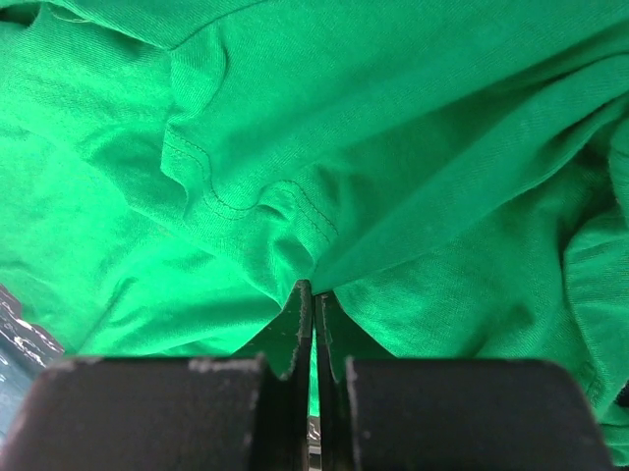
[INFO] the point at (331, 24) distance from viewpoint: 11.6 centimetres
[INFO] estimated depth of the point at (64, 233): 28.5 centimetres
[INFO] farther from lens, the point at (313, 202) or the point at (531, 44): The point at (313, 202)
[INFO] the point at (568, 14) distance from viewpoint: 9.7 centimetres
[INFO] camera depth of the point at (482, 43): 10.7 centimetres
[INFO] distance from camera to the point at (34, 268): 34.4 centimetres
